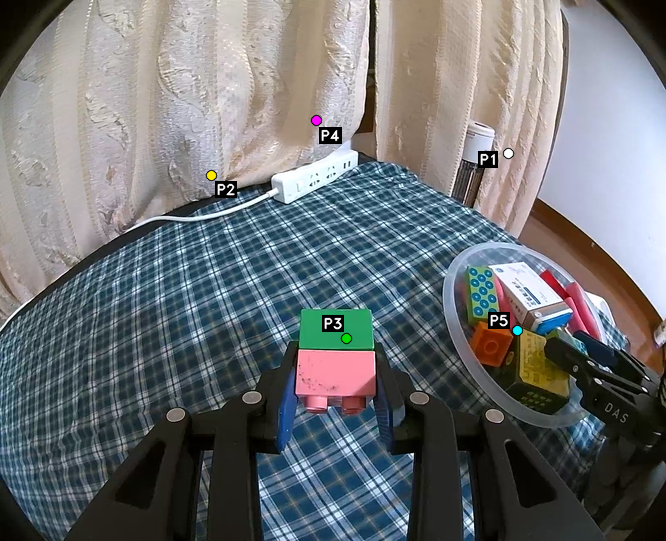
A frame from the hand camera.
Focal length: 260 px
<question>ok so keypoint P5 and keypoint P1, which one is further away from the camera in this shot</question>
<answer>keypoint P1</answer>
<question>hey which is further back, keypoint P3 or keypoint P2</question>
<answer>keypoint P2</answer>
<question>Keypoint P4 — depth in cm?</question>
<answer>31.8</answer>
